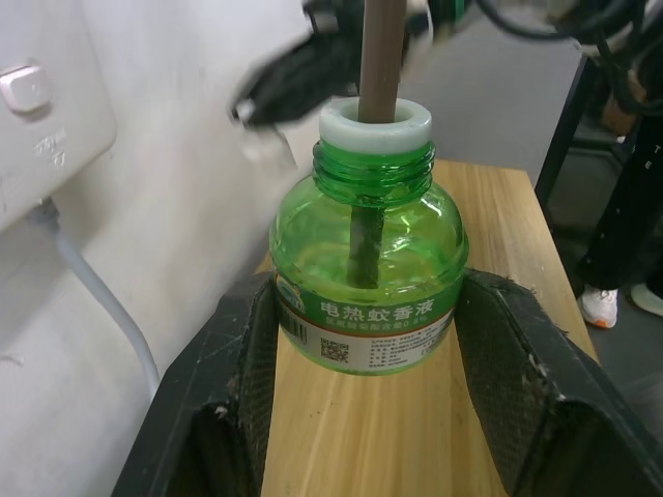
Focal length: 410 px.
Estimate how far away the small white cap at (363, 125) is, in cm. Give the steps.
Actual size ≈ 1.9 cm
Opposite edges: (319, 123), (430, 128)
Apparent size = √((430 − 319)² + (128 − 123)²) = 111 px
Depth = focal length × actual size / apparent size = 410 × 1.9 / 111 = 7.0 cm
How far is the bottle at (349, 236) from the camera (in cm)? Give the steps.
Actual size ≈ 4.0 cm
Opposite edges: (270, 236), (465, 236)
Apparent size = 465 − 270 = 195 px
Depth = focal length × actual size / apparent size = 410 × 4.0 / 195 = 8.4 cm
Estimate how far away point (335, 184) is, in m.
0.076
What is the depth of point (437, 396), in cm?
25.8
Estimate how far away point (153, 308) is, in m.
0.258
